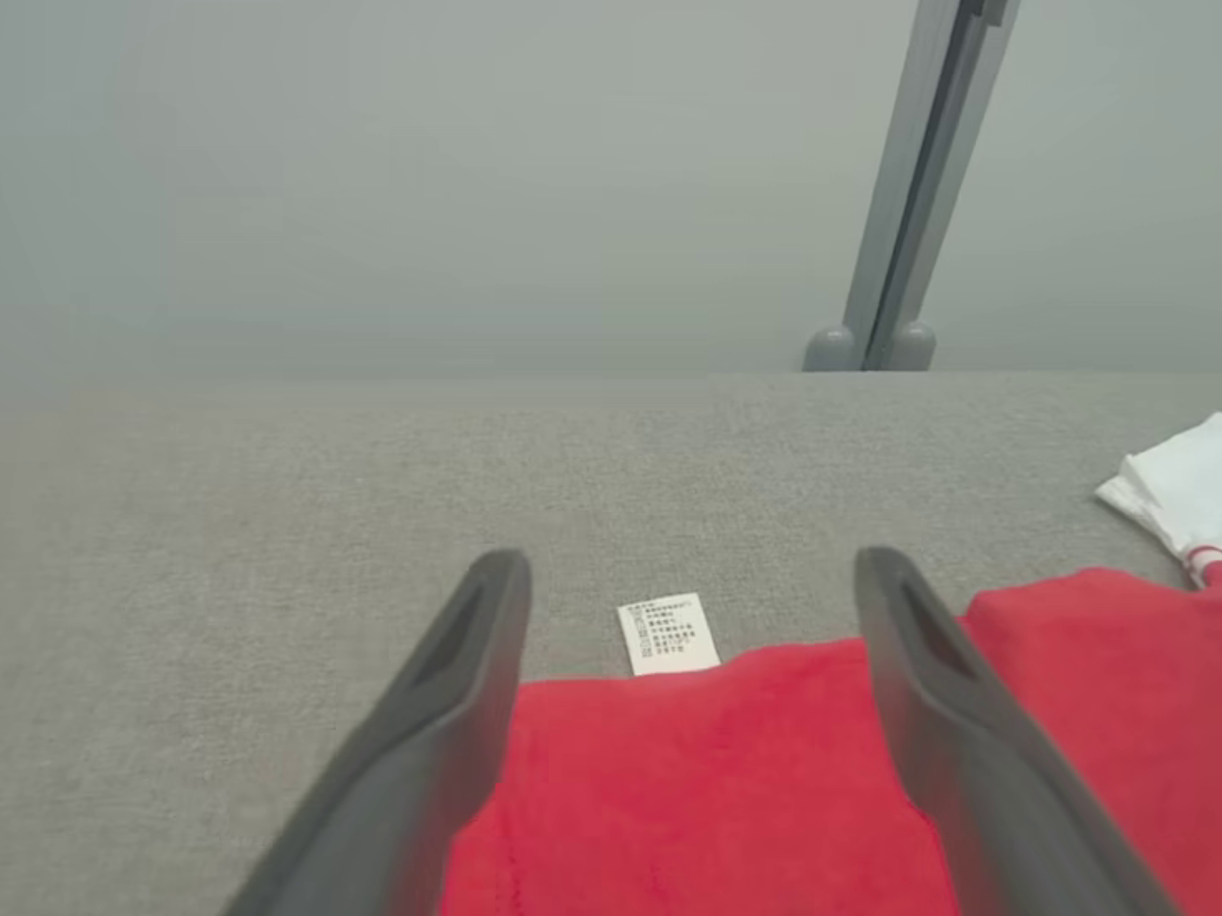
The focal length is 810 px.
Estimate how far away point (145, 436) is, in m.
0.301
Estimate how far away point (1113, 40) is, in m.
0.565
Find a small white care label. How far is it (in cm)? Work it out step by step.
Location: (667, 620)
Edge pixels: (627, 646), (706, 626)
Span in pixels = sqrt((706 - 627)^2 + (646 - 626)^2) = 81 px
Actual span ≈ 2.4 cm
Depth = focal length * actual span / span in pixels = 810 * 2.4 / 81 = 24.0 cm
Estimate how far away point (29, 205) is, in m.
0.512
